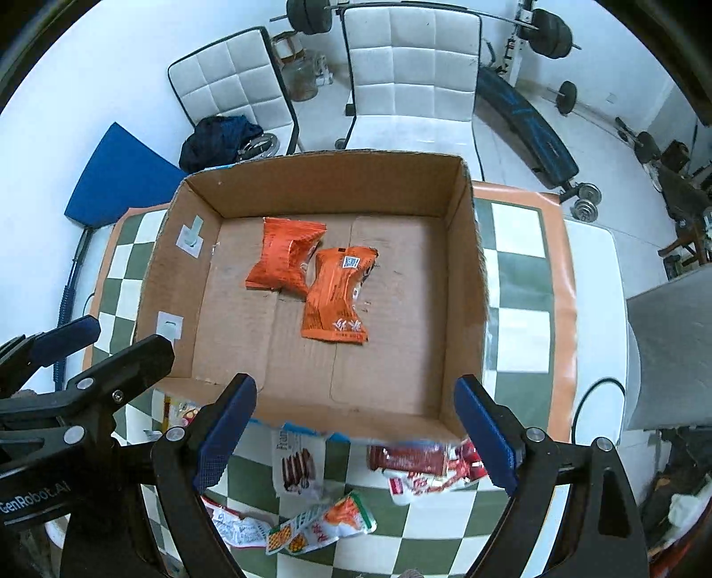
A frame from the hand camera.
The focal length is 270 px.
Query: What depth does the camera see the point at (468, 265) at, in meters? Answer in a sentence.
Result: The point at (468, 265) has a depth from the camera of 0.221 meters.
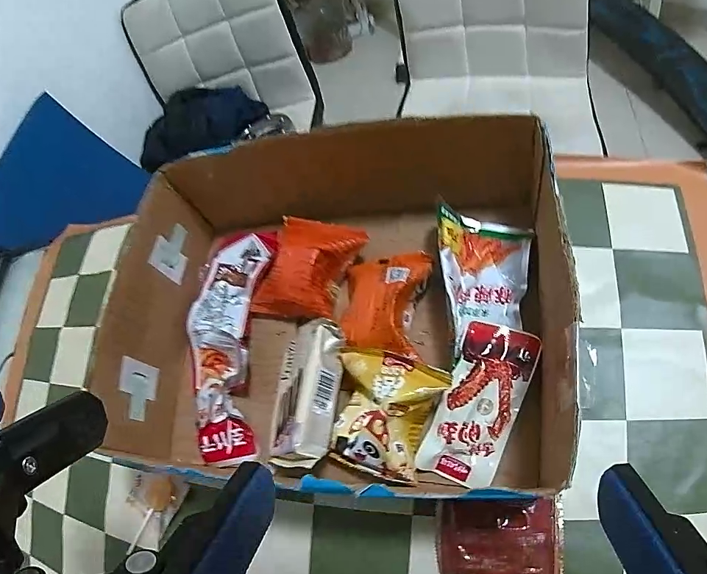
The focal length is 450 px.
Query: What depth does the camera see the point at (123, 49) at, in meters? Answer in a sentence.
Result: The point at (123, 49) has a depth from the camera of 0.884 meters.
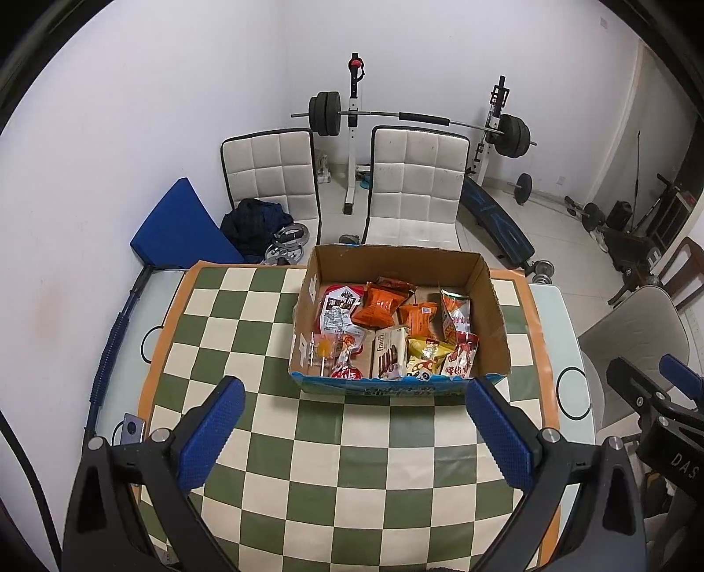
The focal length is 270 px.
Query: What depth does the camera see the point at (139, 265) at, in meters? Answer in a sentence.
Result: The point at (139, 265) has a depth from the camera of 0.579 meters.
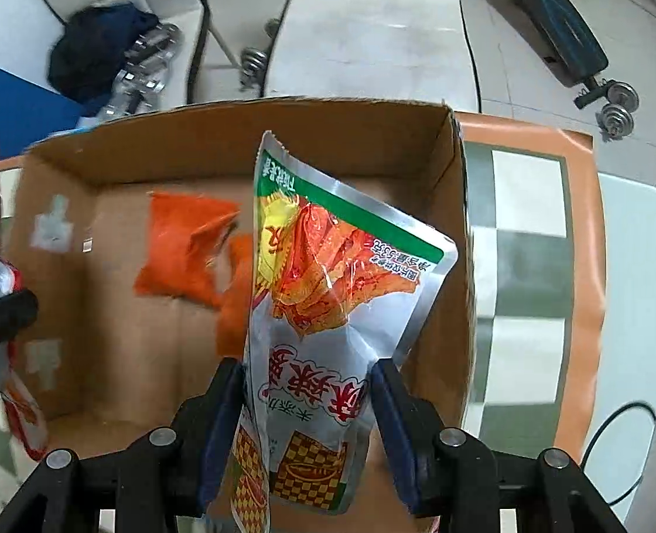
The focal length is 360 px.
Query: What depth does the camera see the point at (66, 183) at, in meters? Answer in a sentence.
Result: The point at (66, 183) has a depth from the camera of 0.267 meters.
